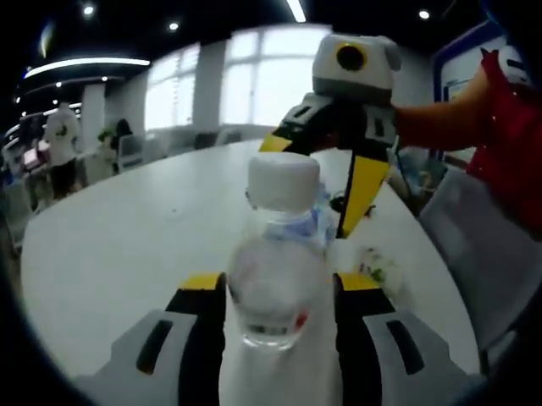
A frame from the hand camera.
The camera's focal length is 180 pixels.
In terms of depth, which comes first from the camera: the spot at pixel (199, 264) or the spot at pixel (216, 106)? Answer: the spot at pixel (199, 264)
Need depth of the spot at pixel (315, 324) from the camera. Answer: about 0.161 m
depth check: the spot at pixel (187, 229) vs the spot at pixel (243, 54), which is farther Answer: the spot at pixel (243, 54)
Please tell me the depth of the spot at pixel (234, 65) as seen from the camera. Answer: about 2.334 m
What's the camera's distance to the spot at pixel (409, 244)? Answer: about 0.304 m
